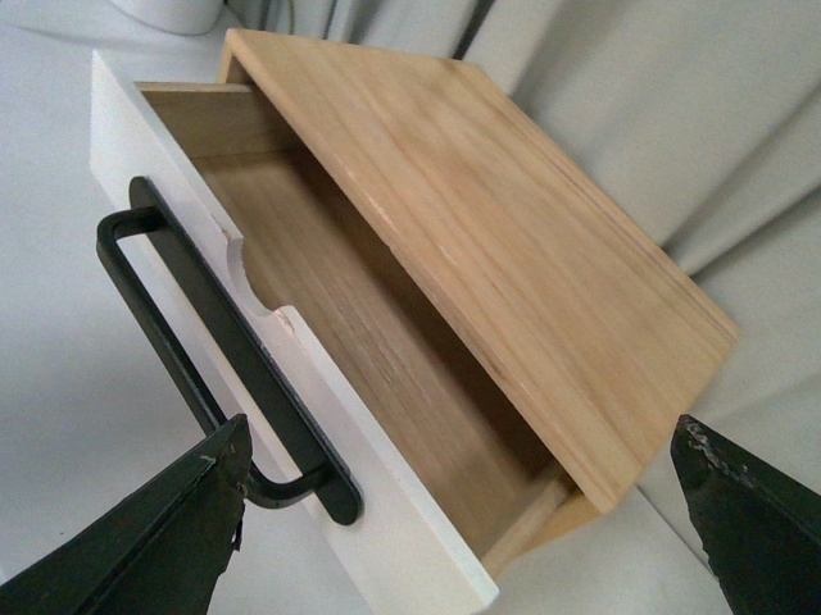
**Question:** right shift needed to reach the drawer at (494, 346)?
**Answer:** Yes.

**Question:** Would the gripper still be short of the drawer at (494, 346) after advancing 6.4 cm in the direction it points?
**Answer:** Yes.

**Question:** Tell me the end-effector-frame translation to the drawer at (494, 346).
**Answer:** 3.1 cm right, 6.5 cm down, 12.7 cm forward.

